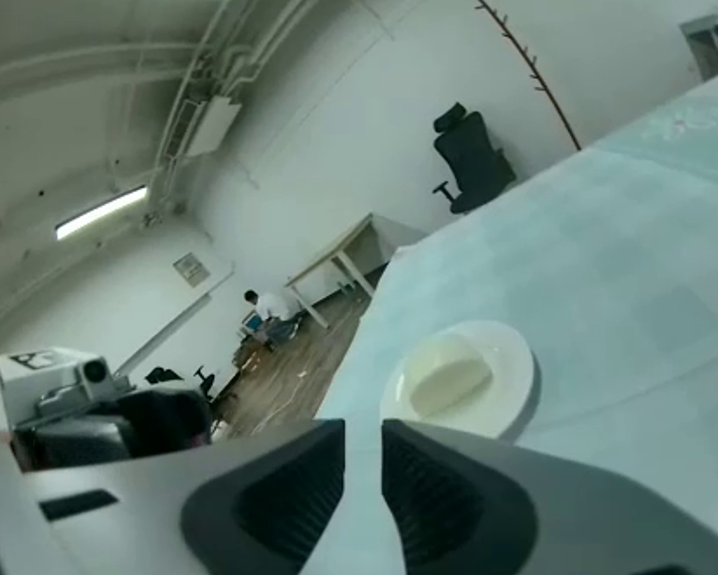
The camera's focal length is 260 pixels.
Along the camera's viewing axis, the spot at (502, 356) is 0.208 m out.
Measured from the camera, the spot at (551, 192) is 0.386 m away.
Of the spot at (368, 145) and the spot at (420, 314), the camera is closer to the spot at (420, 314).
The camera's distance to the spot at (298, 105) comes out to 2.564 m.
From the viewpoint of this photo, the spot at (142, 424) is 0.132 m away.
The depth at the spot at (345, 213) is 3.116 m.
A string stretched from the spot at (368, 145) to the spot at (420, 314) would measure 2.678 m.
